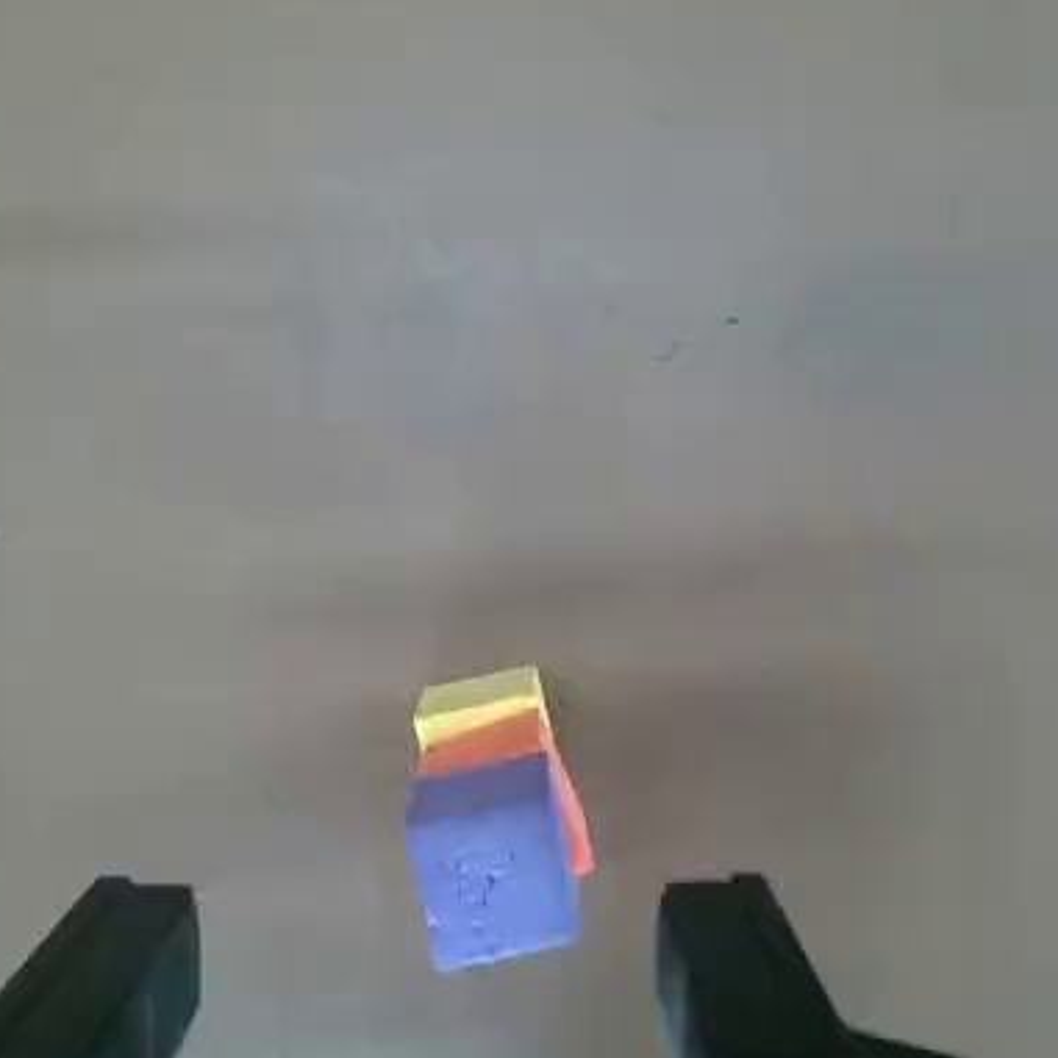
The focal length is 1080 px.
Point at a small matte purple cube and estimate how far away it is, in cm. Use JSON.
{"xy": [490, 853], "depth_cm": 39.8}
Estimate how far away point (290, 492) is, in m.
0.563
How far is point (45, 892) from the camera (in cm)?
60.1
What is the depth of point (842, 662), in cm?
57.3
